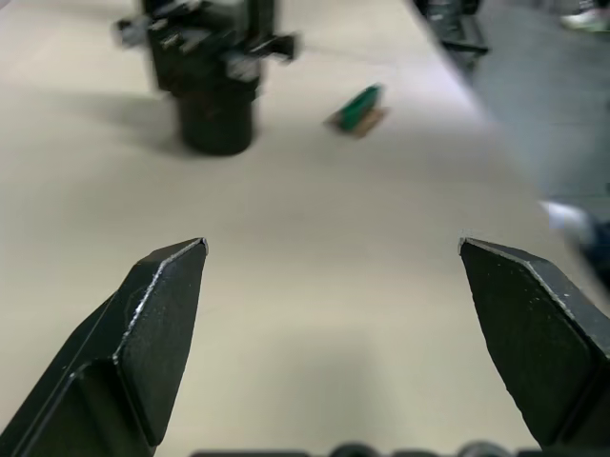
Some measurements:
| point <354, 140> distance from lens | 9.8in. |
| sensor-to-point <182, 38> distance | 6.6in. |
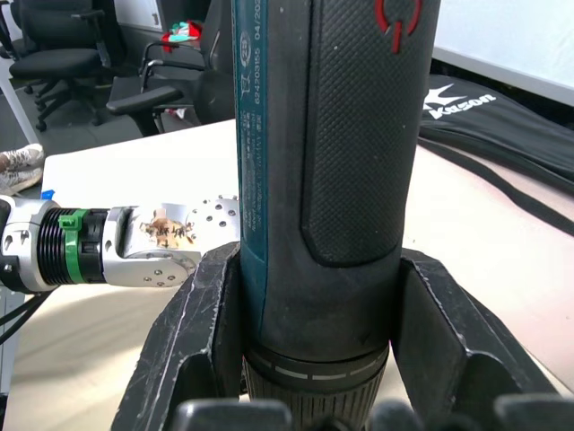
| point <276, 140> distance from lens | 2.4in. |
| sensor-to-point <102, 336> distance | 13.1in. |
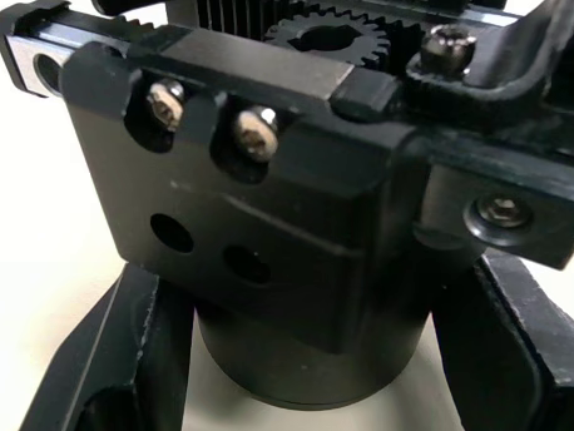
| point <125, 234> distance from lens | 2.6in. |
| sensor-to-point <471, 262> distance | 2.8in. |
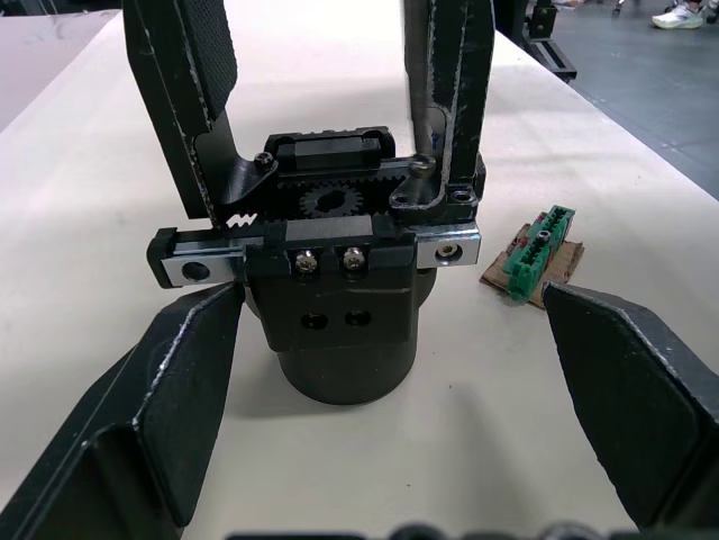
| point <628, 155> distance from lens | 9.1in. |
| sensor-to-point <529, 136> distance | 10.1in. |
